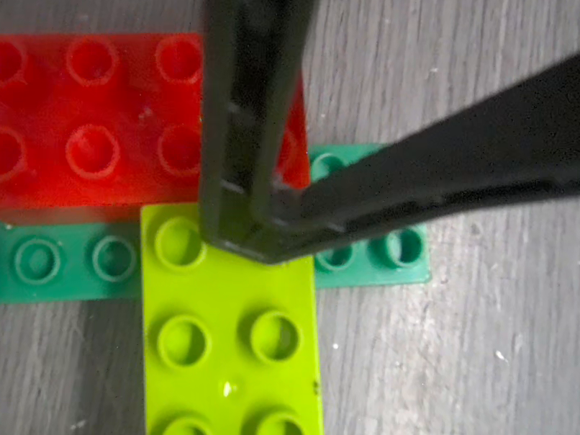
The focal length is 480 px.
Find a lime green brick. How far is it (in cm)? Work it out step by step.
Location: (232, 367)
Edges: (145, 402), (319, 395)
Span in the image = √((319 - 145)² + (402 - 395)²) = 174 px
Real span ≈ 3.0 cm
Distance from the camera = focal length · real span / span in the image = 480 · 3.0 / 174 = 8.3 cm
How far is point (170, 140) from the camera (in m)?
0.095
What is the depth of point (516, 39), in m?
0.142
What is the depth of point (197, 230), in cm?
9.0
